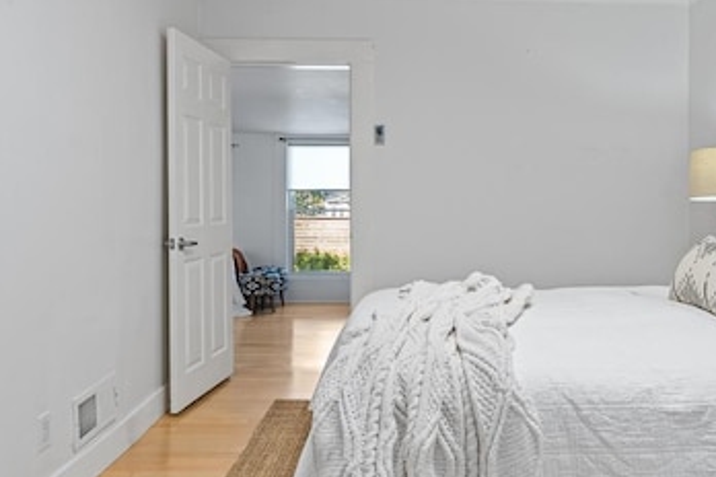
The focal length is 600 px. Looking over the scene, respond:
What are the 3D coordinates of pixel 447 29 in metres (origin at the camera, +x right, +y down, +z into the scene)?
(0.58, -1.34, 3.72)

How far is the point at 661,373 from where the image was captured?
1.38m

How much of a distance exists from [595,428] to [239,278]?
5847mm

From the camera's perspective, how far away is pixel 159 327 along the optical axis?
3.20 metres

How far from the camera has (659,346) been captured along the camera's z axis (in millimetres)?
1548

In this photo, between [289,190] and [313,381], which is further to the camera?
[289,190]

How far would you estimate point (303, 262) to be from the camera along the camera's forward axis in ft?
26.0

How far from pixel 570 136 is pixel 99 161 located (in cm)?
273

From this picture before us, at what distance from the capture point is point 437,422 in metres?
1.30

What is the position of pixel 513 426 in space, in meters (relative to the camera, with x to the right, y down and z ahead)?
(0.35, 0.41, 1.31)

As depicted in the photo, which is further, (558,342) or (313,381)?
(313,381)

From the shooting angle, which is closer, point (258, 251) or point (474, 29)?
point (474, 29)

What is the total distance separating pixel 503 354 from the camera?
143cm

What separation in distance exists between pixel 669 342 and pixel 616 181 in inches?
94.3

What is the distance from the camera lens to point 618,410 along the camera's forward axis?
1329 millimetres

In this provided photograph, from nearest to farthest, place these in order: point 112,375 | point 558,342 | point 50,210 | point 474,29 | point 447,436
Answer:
point 447,436 → point 558,342 → point 50,210 → point 112,375 → point 474,29

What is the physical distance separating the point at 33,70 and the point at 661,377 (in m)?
2.13

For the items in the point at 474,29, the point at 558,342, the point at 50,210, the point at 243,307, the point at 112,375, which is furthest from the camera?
the point at 243,307

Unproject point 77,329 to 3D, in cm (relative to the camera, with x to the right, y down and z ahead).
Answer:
(-105, 34, 238)

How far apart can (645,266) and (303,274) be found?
188 inches

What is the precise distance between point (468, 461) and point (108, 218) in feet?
6.35

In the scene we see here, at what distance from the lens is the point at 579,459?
4.34 ft

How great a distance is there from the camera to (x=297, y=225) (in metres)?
7.95
